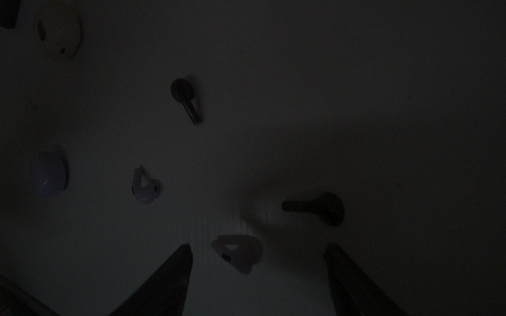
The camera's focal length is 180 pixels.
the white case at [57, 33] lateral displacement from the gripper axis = 191 mm to the left
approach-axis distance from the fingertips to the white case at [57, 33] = 141 mm
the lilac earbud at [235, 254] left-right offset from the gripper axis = 14 mm to the left
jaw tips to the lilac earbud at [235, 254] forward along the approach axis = 10 mm
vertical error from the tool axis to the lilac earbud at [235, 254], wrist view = 15 mm down
